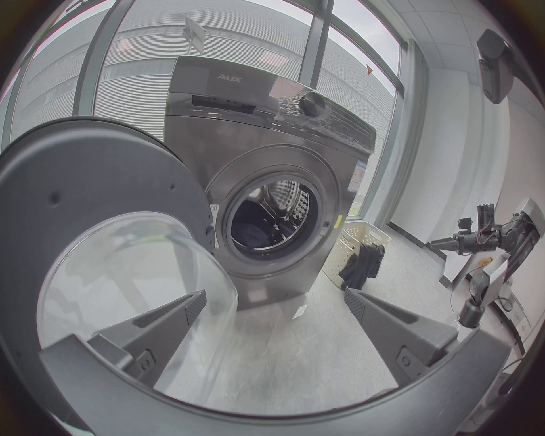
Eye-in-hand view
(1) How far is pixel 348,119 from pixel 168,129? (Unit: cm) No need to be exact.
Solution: 43 centimeters
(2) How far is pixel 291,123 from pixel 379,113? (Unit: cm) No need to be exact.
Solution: 187 centimeters
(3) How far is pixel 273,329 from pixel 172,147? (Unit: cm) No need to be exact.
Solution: 73 centimeters
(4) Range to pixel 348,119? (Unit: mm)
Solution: 329 millimeters
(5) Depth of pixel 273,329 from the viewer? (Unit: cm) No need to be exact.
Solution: 55 centimeters
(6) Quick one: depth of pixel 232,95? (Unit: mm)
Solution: 214 millimeters
